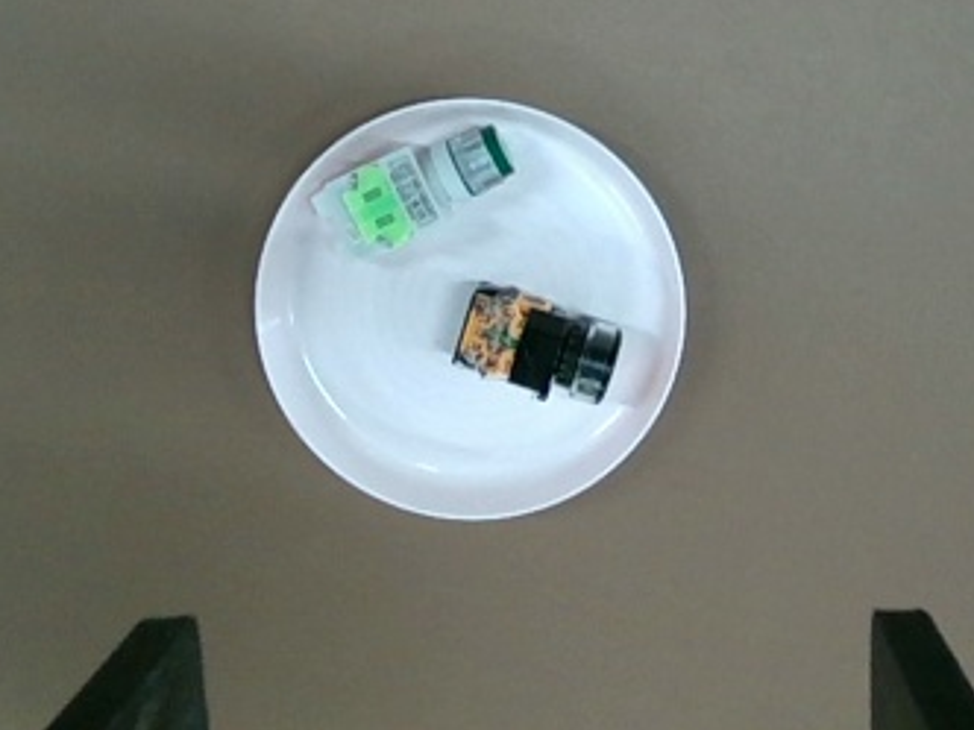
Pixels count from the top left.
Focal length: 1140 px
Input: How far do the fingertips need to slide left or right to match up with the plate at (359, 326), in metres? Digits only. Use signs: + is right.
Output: -0.097
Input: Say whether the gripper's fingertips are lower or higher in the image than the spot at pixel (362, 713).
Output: higher
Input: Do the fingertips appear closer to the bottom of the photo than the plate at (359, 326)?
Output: yes
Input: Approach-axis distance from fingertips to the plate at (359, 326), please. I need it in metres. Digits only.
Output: 0.337
